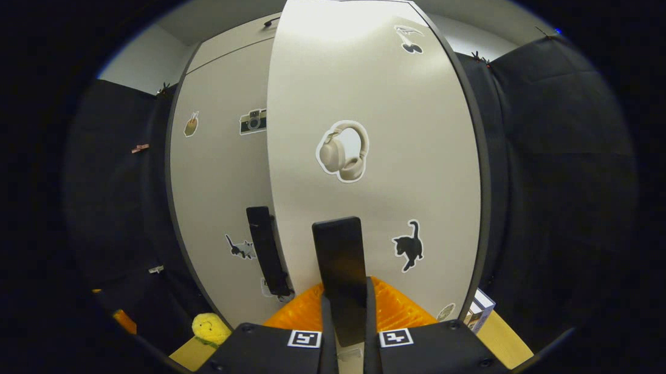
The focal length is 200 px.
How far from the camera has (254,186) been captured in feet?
0.837

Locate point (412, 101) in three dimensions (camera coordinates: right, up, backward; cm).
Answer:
(8.8, 11.2, -19.0)

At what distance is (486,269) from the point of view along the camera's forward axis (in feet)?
2.430

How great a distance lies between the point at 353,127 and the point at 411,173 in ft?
0.266

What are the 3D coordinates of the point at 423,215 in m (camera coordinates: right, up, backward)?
(0.099, -0.036, -0.195)

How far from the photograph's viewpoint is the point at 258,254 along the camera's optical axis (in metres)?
0.226

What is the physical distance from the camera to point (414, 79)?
19.1 cm

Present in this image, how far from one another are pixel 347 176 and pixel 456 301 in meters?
0.289

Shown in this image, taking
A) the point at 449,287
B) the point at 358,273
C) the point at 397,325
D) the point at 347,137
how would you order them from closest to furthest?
the point at 397,325, the point at 358,273, the point at 347,137, the point at 449,287

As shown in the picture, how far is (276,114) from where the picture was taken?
15.1cm

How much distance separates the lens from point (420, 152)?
19.3 cm

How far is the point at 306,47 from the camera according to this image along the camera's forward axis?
0.511 feet

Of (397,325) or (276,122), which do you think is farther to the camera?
(276,122)

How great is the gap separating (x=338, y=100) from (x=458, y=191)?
18.7 cm

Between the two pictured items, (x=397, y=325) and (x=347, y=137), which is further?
(x=347, y=137)

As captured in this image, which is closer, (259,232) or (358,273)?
(358,273)

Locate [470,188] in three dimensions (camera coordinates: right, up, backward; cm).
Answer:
(18.2, -0.1, -21.3)

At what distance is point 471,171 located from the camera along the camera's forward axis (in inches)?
8.37

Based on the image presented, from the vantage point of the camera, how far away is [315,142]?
16.0 centimetres

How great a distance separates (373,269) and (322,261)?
75 millimetres

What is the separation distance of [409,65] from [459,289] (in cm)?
37.1

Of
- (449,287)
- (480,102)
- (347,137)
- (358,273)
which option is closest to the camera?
(358,273)

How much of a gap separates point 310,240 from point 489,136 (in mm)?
999
